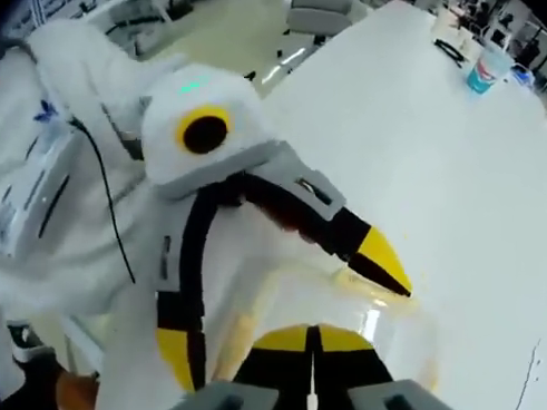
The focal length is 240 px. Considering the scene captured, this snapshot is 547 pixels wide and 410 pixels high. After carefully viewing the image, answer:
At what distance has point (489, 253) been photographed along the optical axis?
0.708 ft

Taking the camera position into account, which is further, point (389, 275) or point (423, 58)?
point (423, 58)

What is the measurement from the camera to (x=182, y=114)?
95 millimetres

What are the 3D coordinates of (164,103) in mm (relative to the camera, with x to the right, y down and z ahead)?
(-52, -47, 94)

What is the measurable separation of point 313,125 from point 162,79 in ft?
0.730

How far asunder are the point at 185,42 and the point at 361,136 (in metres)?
2.436

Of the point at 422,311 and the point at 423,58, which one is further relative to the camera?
the point at 423,58

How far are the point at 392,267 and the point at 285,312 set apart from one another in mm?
109

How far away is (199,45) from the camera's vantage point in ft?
5.889

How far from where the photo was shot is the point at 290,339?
0.089 meters

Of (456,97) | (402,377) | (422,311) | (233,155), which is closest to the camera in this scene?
(233,155)

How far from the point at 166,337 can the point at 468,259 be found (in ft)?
1.063

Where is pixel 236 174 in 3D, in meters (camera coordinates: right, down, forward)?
(-0.025, -0.020, 0.154)

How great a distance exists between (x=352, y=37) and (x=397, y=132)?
33.3 centimetres

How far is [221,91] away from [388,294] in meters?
0.222

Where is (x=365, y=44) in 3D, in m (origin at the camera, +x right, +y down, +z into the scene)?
(0.196, -0.386, 0.425)

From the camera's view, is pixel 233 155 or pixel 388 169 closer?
pixel 233 155

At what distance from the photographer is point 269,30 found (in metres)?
1.894

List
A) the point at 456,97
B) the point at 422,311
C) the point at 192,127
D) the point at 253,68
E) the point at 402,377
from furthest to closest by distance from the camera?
the point at 253,68
the point at 456,97
the point at 422,311
the point at 402,377
the point at 192,127

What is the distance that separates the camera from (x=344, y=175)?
259mm

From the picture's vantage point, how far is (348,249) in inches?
5.34

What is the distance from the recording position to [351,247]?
0.439 ft

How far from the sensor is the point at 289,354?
75mm
